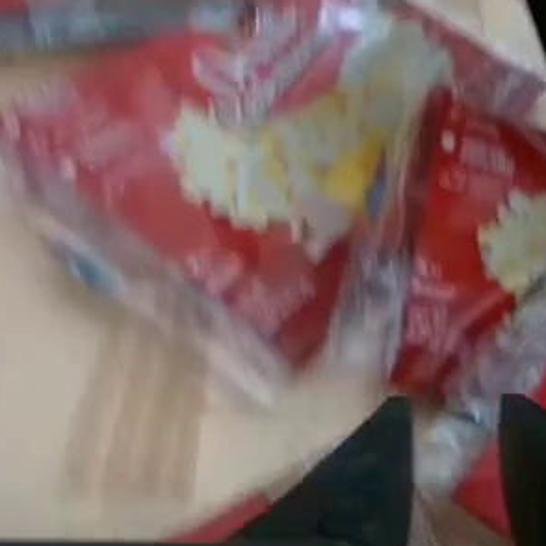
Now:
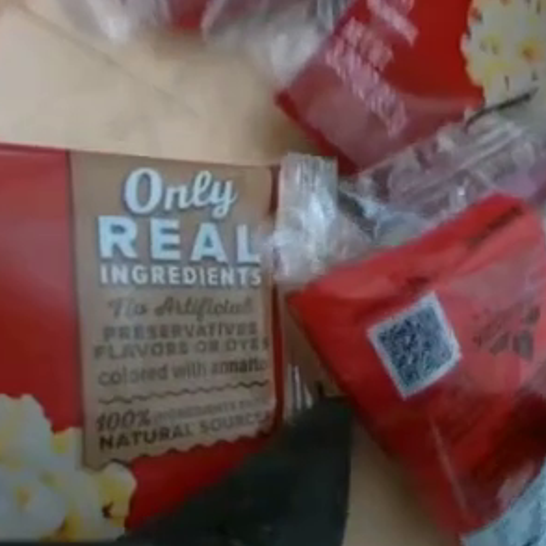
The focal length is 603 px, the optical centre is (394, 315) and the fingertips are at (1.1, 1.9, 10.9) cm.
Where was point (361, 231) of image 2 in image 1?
[478, 428]
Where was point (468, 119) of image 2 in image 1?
[510, 319]
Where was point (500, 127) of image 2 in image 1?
[533, 312]
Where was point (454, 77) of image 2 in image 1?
[493, 301]
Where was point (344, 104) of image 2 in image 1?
[429, 358]
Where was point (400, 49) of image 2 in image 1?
[449, 304]
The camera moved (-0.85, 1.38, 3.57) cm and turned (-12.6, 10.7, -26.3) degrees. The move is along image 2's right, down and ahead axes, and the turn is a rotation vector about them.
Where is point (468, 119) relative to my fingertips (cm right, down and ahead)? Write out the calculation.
In image 1: (510, 319)
Lens distortion: small
With the camera's turn undone = (510, 319) rotated by (12.6, -10.7, 26.3) degrees = (417, 216)
Parallax in y = 216 - 119 = 97 px
Pixels from centre = 216 - 315 = -99 px
Depth = (focal length · move down - pixels from centre · move ahead) / parallax = (603 · 1.38 - (-99) · 3.57) / 97 = (832.14 - (-353.43)) / 97 = 1185.57 / 97 = 12.2 cm
Right of the camera = (x - centre x) · depth / focal length = (468 - 394) · 12.2 / 603 = 1.5 cm
Down from the camera = (y - centre y) · depth / focal length = (119 - 315) · 12.2 / 603 = -4.0 cm
Offset = (right, down, depth) - fingertips = (1.5, -4.0, 12.2) - (1.1, 1.9, 10.9) = (0.4, -5.9, 1.3) cm
Between the fingers? no
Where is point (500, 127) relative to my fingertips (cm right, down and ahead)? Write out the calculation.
In image 1: (533, 312)
Lens distortion: small
With the camera's turn undone = (533, 312) rotated by (12.6, -10.7, 26.3) degrees = (440, 220)
Parallax in y = 220 - 127 = 93 px
Pixels from centre = 220 - 315 = -95 px
Depth = (focal length · move down - pixels from centre · move ahead) / parallax = (603 · 1.38 - (-95) · 3.57) / 93 = (832.14 - (-339.15)) / 93 = 1171.29 / 93 = 12.6 cm
Right of the camera = (x - centre x) · depth / focal length = (500 - 394) · 12.6 / 603 = 2.2 cm
Down from the camera = (y - centre y) · depth / focal length = (127 - 315) · 12.6 / 603 = -3.9 cm
Offset = (right, down, depth) - fingertips = (2.2, -3.9, 12.6) - (1.1, 1.9, 10.9) = (1.1, -5.8, 1.7) cm
Between the fingers? no
